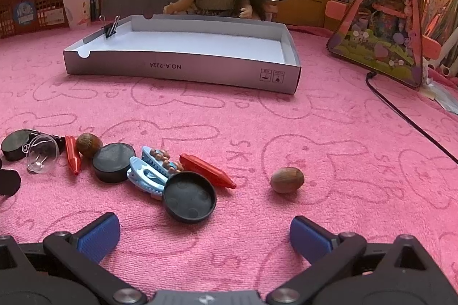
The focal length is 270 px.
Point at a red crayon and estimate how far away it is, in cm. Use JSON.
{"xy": [207, 170], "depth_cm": 18.2}
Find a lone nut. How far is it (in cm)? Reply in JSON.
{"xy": [287, 180], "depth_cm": 17.3}
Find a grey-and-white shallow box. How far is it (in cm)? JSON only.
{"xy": [181, 70], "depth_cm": 30.0}
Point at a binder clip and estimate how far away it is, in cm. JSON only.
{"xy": [111, 27], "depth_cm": 40.8}
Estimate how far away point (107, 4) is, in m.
0.582
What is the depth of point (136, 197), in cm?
17.5
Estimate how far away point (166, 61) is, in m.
0.295
